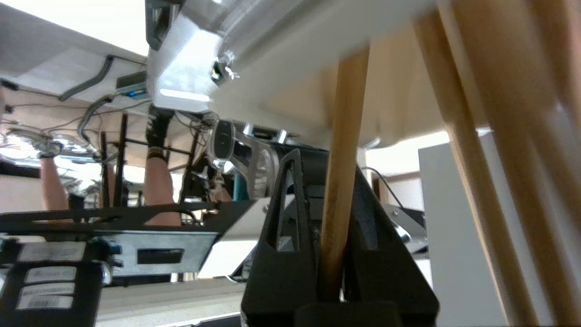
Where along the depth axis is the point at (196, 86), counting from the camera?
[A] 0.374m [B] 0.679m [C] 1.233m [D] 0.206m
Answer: B
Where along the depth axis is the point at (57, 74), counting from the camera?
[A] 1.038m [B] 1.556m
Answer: A
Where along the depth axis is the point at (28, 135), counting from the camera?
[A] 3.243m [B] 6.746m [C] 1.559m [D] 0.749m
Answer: C
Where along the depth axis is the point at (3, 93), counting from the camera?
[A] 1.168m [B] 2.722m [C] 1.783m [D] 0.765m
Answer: A
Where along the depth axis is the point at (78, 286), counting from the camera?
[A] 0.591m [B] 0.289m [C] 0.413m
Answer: B
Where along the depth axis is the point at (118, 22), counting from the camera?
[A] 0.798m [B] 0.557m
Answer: A
